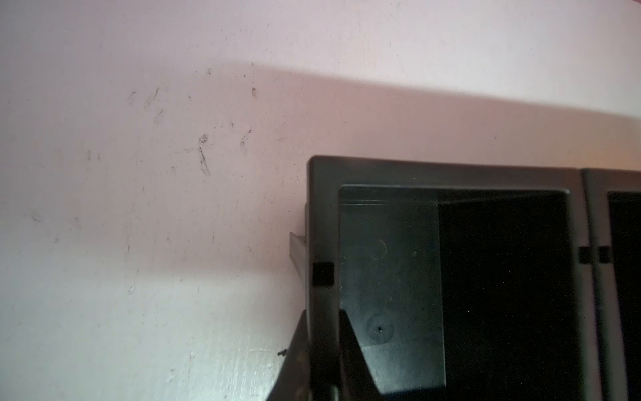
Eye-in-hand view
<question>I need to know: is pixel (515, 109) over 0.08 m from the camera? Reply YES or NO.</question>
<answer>YES</answer>
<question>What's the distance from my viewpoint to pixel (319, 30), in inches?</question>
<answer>6.3 in</answer>
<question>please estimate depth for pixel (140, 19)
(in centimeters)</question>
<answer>13.5 cm</answer>
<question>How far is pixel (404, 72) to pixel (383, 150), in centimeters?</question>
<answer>6.1 cm</answer>
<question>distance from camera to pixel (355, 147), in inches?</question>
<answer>6.2 in</answer>
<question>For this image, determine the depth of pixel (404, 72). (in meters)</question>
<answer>0.171 m</answer>
